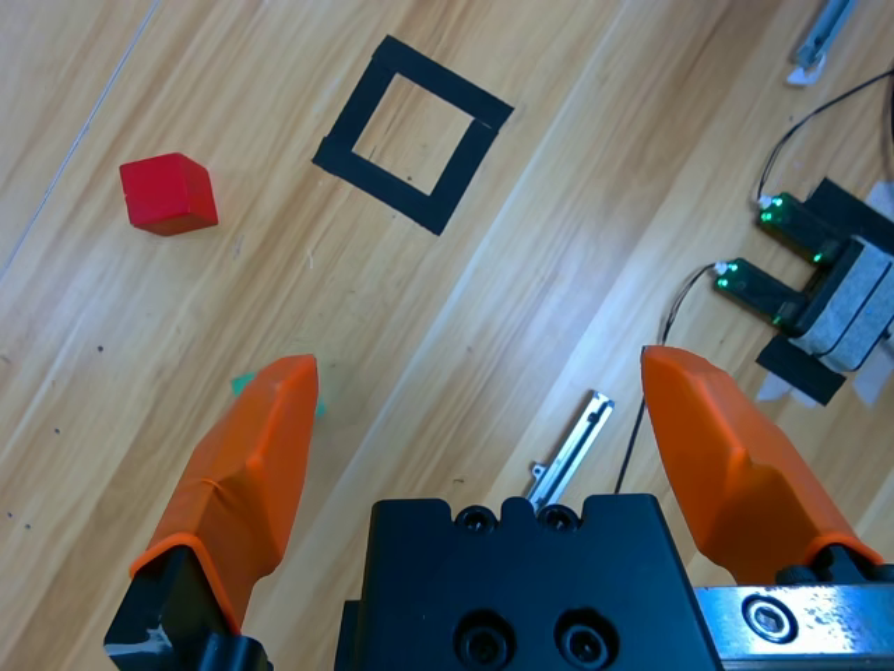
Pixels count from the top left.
Prompt: I'd like to know the width of the black tape square at (393, 59). I need it in cm. Return JSON.
Response: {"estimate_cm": 10.1}

Prompt: What would you say the width of the red cube is (cm)? Return JSON.
Response: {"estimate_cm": 5.2}

